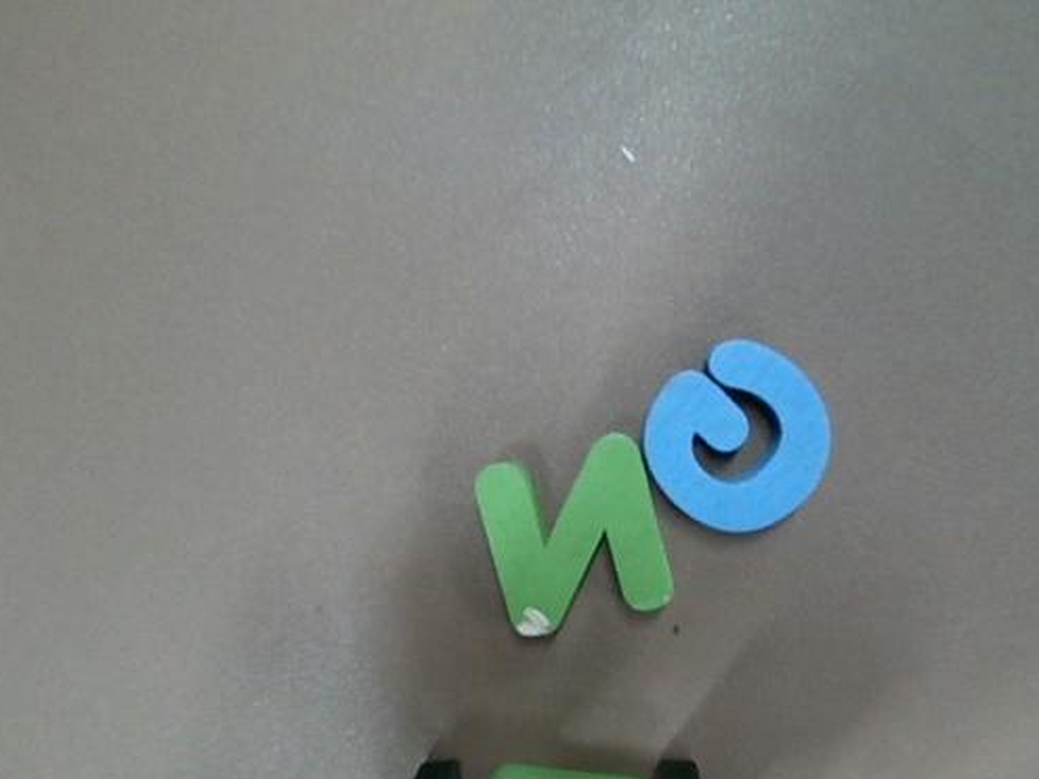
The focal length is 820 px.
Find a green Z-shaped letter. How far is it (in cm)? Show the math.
Location: (609, 504)
Edges: (494, 558), (656, 515)
Apparent size = sqrt((656 - 494)^2 + (558 - 515)^2) = 168 px
Actual size: about 3.0 cm
Depth = focal length * actual size / apparent size = 820 * 3.0 / 168 = 14.6 cm
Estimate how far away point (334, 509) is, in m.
0.15
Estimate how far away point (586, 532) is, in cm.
14.4
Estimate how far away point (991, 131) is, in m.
0.14
